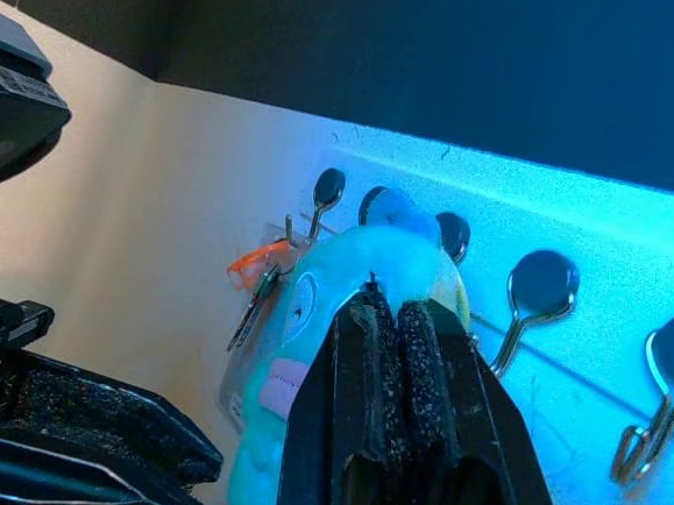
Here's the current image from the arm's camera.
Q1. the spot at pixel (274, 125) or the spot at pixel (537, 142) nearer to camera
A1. The spot at pixel (537, 142)

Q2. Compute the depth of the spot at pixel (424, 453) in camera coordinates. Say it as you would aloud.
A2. Three inches

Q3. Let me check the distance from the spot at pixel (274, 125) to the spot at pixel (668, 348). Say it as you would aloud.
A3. Eleven inches

